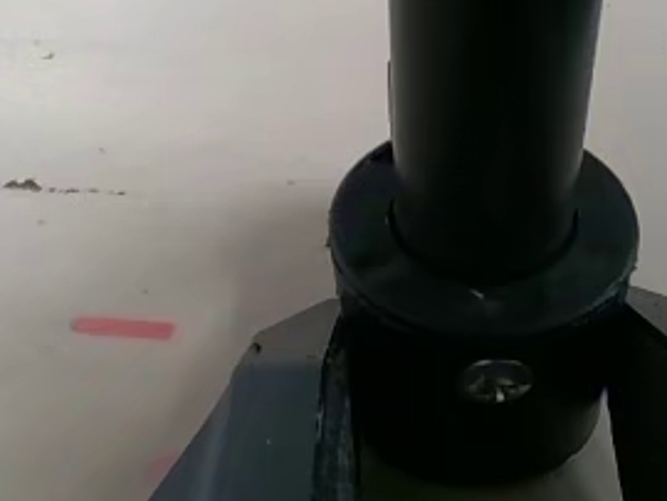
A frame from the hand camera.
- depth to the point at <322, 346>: 83 millimeters.
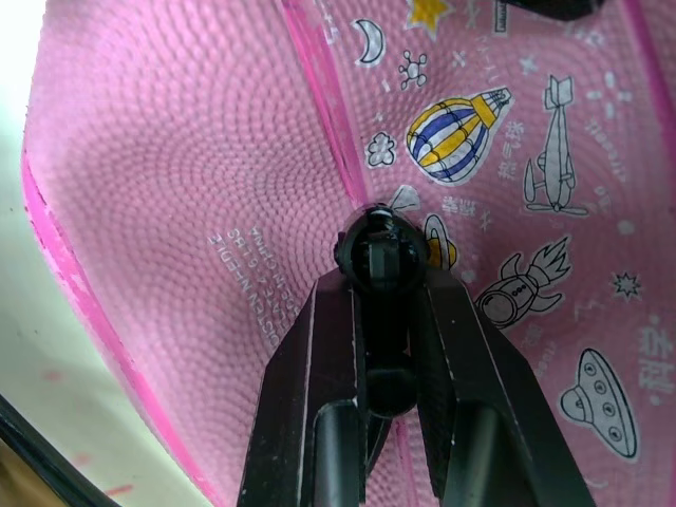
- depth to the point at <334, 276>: 87 millimeters.
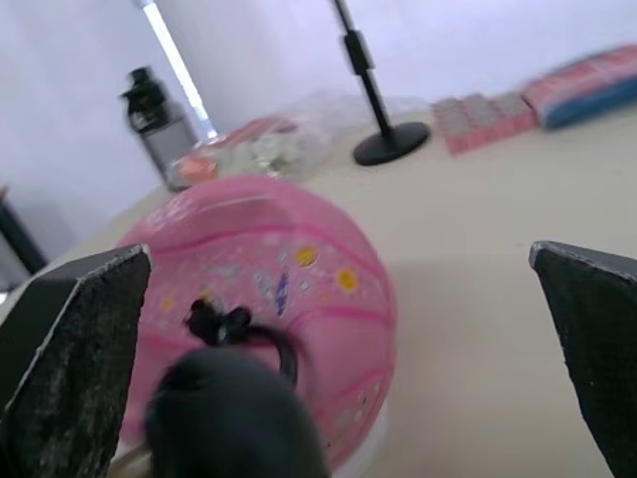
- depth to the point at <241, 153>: 753 millimeters.
